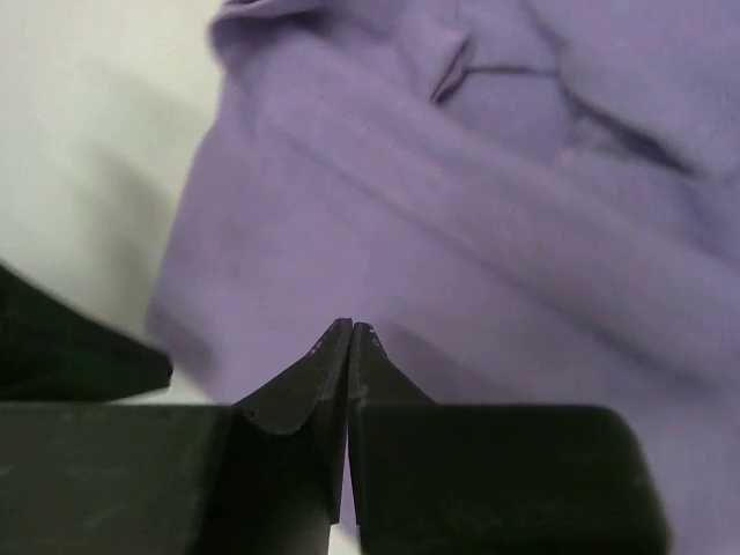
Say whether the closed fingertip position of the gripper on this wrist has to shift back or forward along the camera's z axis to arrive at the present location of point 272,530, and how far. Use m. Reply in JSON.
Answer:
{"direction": "back", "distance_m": 0.091}

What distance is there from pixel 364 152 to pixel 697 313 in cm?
12.6

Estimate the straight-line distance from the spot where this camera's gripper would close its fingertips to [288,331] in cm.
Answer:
7.8

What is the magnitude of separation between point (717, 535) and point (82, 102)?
13.85 inches

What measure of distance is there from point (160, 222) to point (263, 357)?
3.69 inches

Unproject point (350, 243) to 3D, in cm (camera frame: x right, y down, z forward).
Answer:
(-0.9, -1.8, 20.0)

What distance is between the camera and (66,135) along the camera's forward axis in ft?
0.882

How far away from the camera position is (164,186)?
237 mm

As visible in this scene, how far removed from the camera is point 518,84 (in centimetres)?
15.6

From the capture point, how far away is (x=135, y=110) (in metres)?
0.237

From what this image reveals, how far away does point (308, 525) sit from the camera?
0.073 meters

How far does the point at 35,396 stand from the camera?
18.0cm

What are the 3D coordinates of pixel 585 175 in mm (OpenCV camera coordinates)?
(73, -37, 153)

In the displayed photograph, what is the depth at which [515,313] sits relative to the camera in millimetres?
175

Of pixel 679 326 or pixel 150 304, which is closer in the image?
pixel 679 326

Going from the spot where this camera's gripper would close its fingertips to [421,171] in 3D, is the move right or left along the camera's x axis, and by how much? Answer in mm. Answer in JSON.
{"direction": "right", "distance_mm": 26}

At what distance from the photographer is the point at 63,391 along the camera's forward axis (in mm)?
183

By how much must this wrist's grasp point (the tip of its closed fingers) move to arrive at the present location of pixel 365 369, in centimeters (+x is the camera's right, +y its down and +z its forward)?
(0.5, 0.3, -4.7)

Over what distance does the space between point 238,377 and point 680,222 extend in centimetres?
20.4

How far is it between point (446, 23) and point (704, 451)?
167 mm

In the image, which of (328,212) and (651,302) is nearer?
(651,302)

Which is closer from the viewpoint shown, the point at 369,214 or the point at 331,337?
the point at 331,337

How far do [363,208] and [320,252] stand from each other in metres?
0.028

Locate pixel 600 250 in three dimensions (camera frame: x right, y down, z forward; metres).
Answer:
(0.076, -0.011, 0.149)

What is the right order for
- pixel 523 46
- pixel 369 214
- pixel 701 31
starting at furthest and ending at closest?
pixel 369 214, pixel 523 46, pixel 701 31

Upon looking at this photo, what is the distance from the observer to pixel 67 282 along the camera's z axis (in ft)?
0.964

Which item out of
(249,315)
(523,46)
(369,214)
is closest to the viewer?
(523,46)
